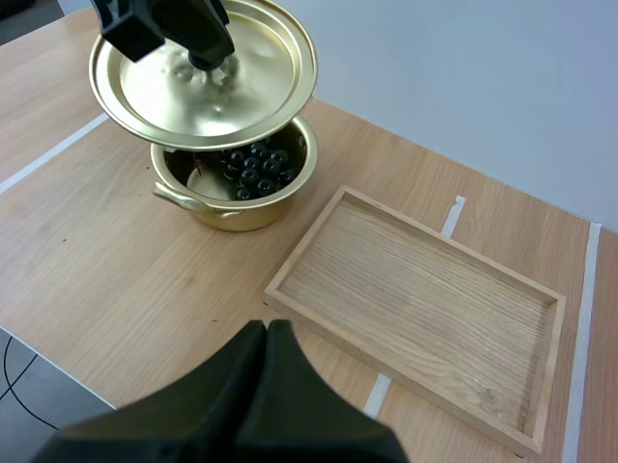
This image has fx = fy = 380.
Who's closer to the camera, the lid near x=175, y=105 or the wooden tray near x=460, y=328? The lid.
i need the depth for the pot near x=213, y=188
I need it in cm. 42.0 centimetres.
Check the length of the wooden tray near x=460, y=328. I need it in cm. 26.0 centimetres.
